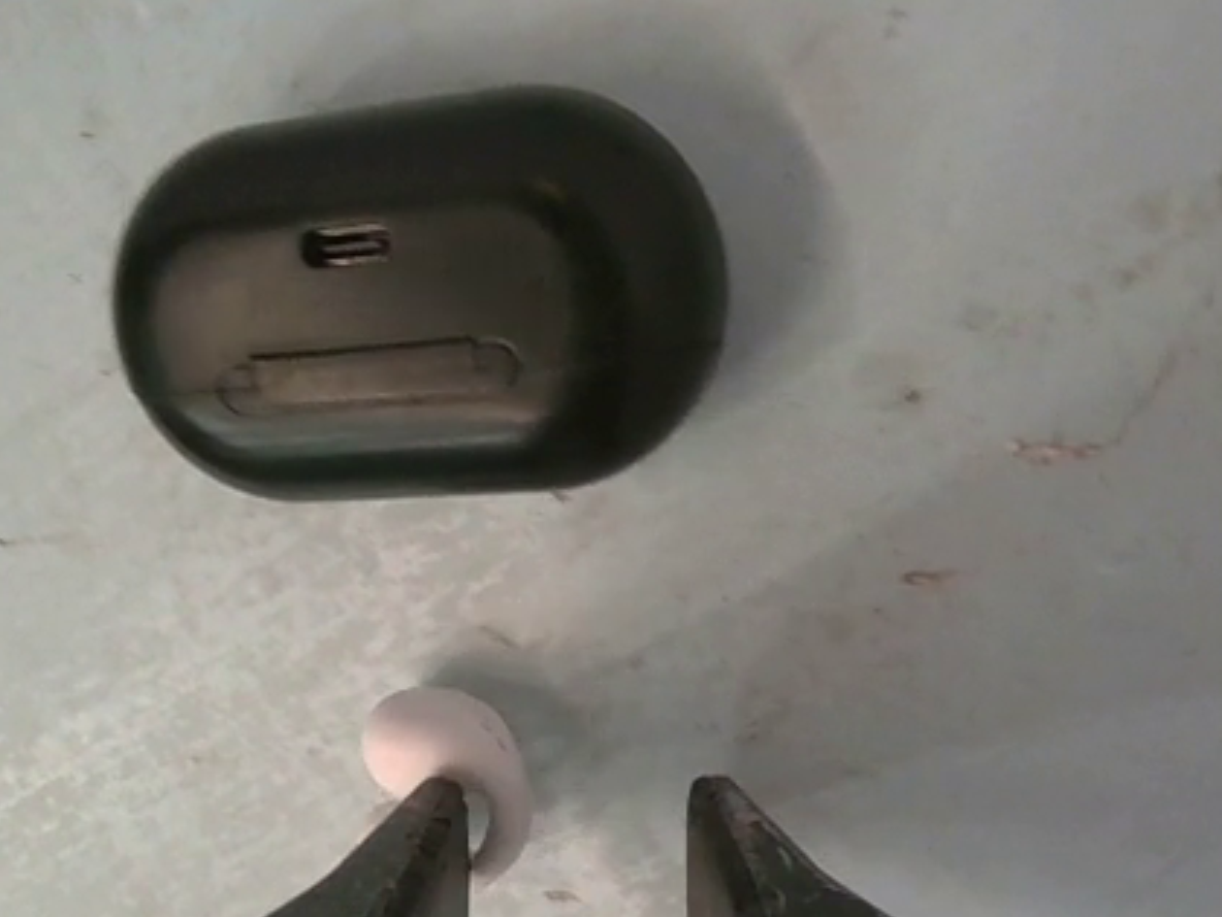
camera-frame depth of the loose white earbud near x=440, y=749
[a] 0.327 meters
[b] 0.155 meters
b
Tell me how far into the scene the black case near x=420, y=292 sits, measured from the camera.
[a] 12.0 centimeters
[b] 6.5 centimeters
a
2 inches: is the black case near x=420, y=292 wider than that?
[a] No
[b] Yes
a
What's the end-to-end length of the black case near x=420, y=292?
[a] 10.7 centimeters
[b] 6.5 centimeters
b
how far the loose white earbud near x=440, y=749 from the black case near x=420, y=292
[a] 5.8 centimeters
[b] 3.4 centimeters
a
